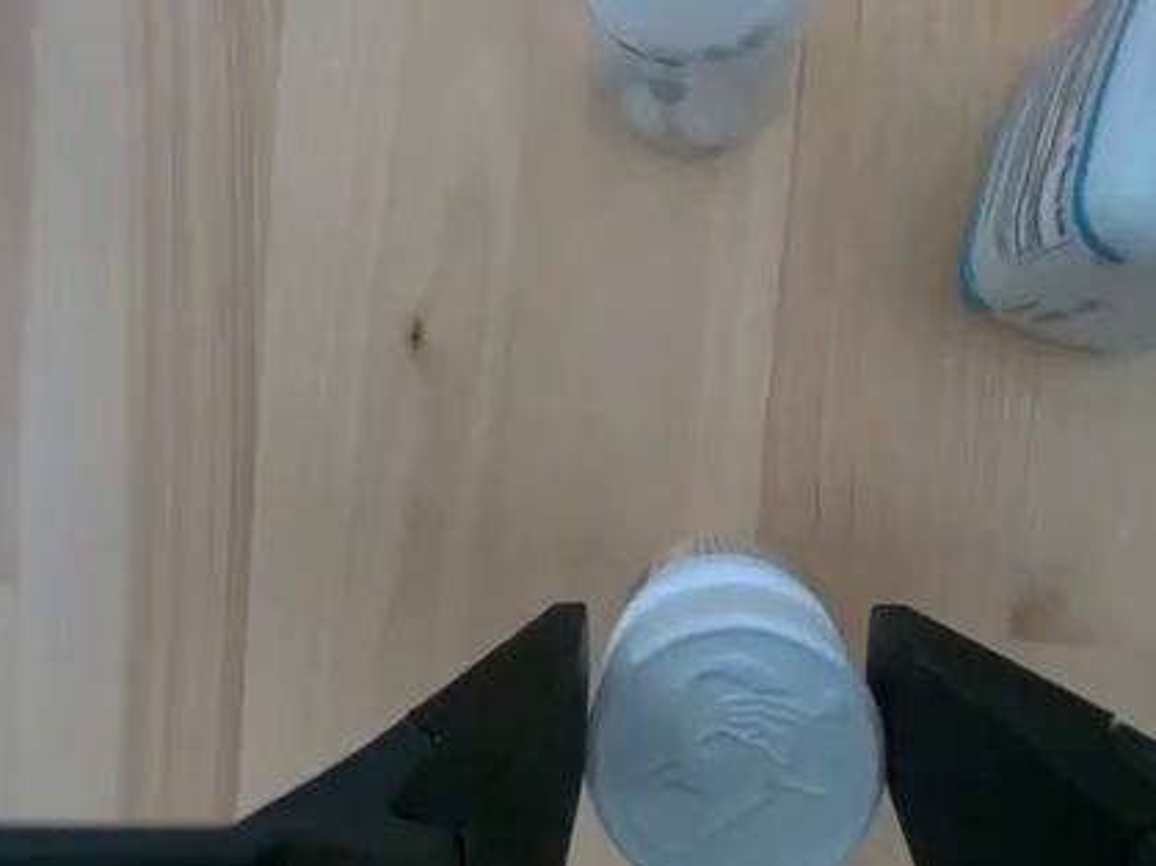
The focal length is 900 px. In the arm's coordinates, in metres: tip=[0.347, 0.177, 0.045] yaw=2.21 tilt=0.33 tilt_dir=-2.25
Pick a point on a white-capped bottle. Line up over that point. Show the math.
White-capped bottle: pixel (729, 732)
Where the gripper would land: (730, 645)
Gap right in the image ≈ -0.001 m
Gap up in the image ≈ -0.006 m
Image right, in the arm's axes = (cos(yaw), sin(yaw)) = (cos(2.21), sin(2.21)) = (-0.597, 0.803)
Image up, in the arm's axes = (-sin(yaw), cos(yaw)) = (-0.803, -0.597)
Move = gap right × image right + gap up × image up = -0.001 × (-0.597, 0.803) + (-0.006) × (-0.803, -0.597) = (0.005, 0.003) m
New position = tip + move = (0.347, 0.177) + (0.005, 0.003) = (0.352, 0.180) m
Distance to move = √(0.005² + 0.003²) = 0.006 m
Lined up before moving (within 0.02 m)? 0.006 < 0.02, so yes
